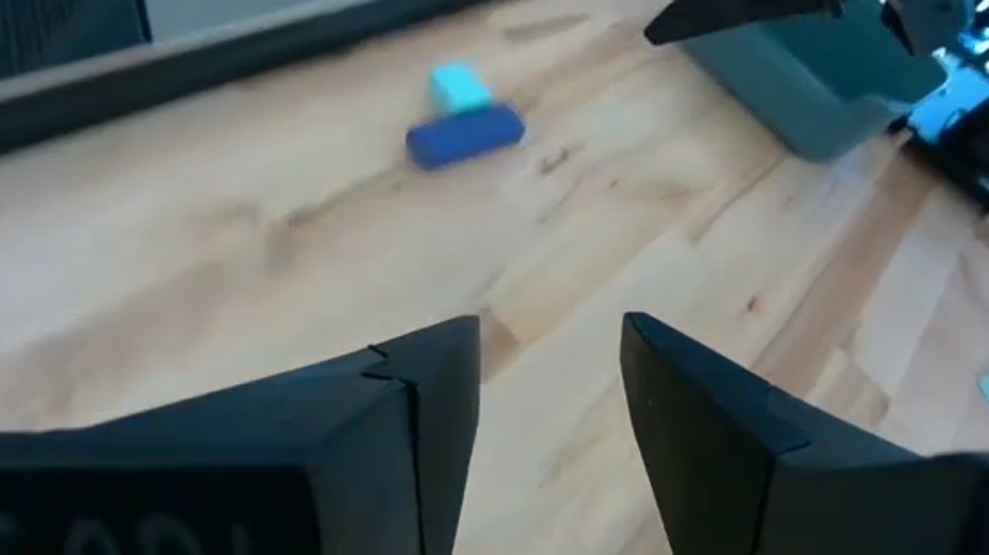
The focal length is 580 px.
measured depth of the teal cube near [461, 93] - 0.368 m
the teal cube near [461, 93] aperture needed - 0.034 m
